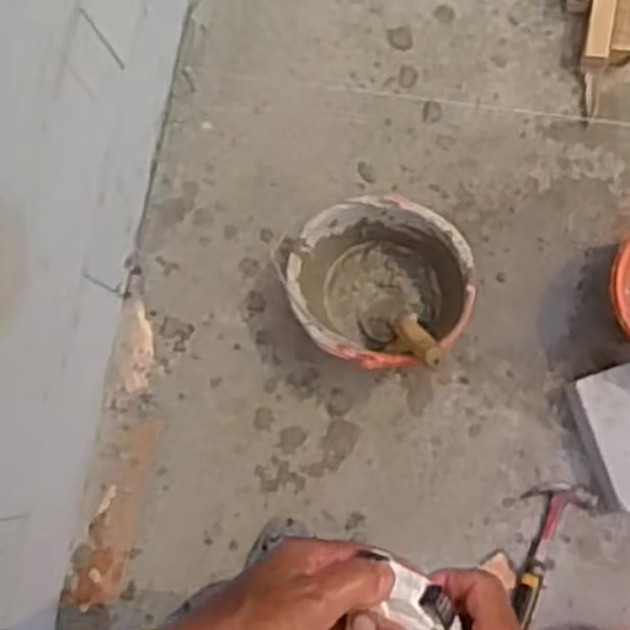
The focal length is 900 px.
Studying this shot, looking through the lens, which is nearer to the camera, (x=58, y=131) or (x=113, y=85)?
(x=58, y=131)

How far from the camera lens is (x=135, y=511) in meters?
1.428

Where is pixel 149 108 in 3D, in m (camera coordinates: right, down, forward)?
(-0.254, -0.316, 1.419)

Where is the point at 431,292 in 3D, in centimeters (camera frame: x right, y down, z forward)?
(18.0, -3.4, 138.7)

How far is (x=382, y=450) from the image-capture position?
4.581 feet

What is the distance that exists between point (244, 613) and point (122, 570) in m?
1.027

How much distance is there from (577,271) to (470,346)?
206 mm

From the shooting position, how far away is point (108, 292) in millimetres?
1372

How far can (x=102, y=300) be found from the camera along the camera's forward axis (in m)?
1.355

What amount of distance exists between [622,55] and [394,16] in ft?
1.227

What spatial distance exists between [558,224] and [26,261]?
799 mm

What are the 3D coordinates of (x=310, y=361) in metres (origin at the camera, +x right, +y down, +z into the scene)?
(-0.006, 0.074, 1.430)

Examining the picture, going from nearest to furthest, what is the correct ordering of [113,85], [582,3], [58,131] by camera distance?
[58,131] < [113,85] < [582,3]

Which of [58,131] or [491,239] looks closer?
[58,131]

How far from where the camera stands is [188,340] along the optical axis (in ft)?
4.806

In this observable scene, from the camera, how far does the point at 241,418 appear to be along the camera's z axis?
56.62 inches

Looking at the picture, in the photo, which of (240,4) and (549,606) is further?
(240,4)

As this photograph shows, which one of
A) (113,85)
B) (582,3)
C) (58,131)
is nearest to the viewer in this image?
(58,131)

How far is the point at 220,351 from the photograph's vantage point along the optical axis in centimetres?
146.1

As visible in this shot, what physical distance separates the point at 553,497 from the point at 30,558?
75.4 centimetres

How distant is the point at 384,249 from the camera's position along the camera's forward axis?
4.605ft

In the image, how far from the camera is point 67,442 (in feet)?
4.271

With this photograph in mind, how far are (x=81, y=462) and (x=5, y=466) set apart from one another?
0.259 metres
